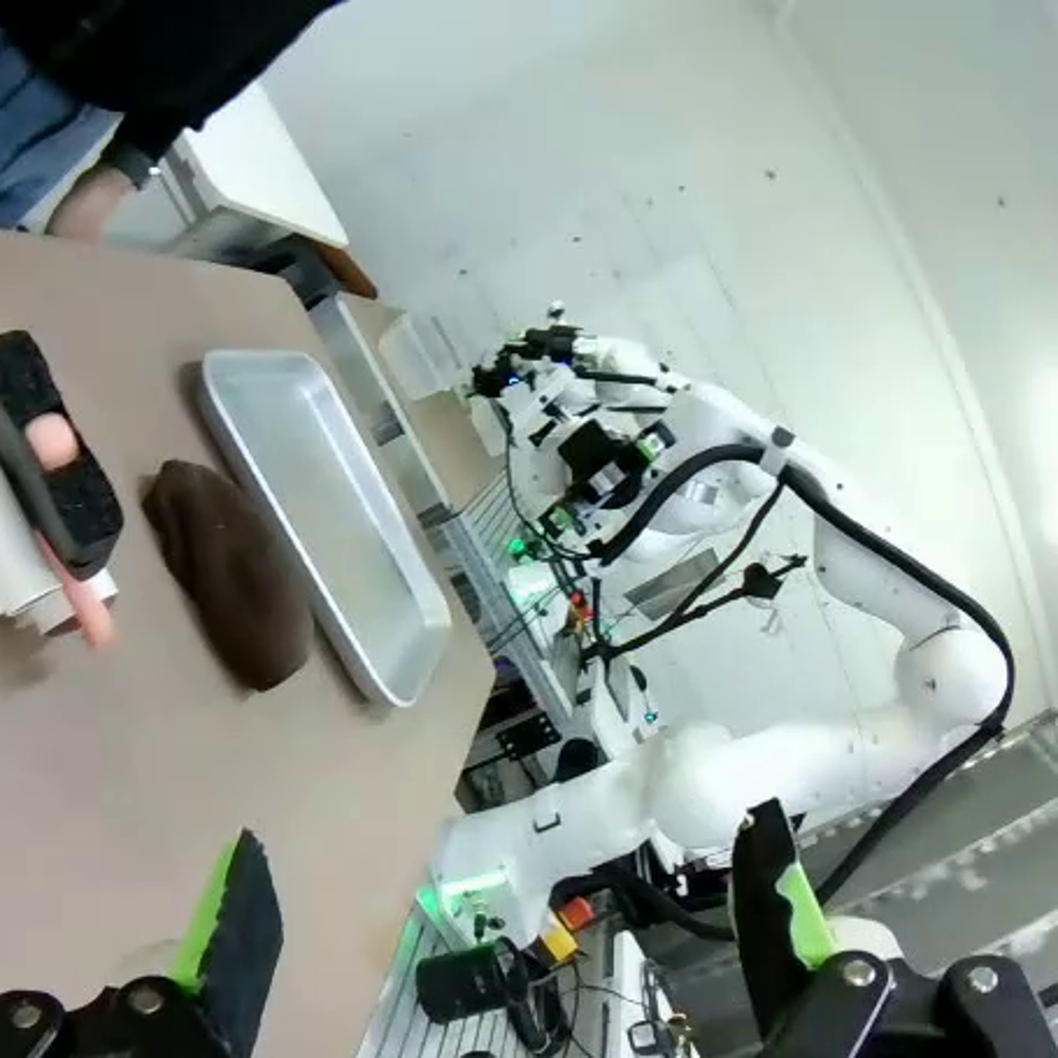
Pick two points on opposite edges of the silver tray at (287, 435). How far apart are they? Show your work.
Actual size ≈ 36.9 cm
Edges: (242, 352), (423, 687)
Apparent size = sqrt((423 - 242)^2 + (687 - 352)^2) = 381 px
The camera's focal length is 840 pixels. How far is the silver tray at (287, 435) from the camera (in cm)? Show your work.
Distance from the camera = focal length * actual size / apparent size = 840 * 36.9 / 381 = 81.4 cm
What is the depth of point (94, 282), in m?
0.61
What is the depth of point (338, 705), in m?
0.69
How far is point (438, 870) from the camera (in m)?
0.98
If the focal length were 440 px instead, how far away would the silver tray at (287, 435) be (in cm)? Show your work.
Distance from the camera = focal length * actual size / apparent size = 440 * 36.9 / 381 = 42.6 cm
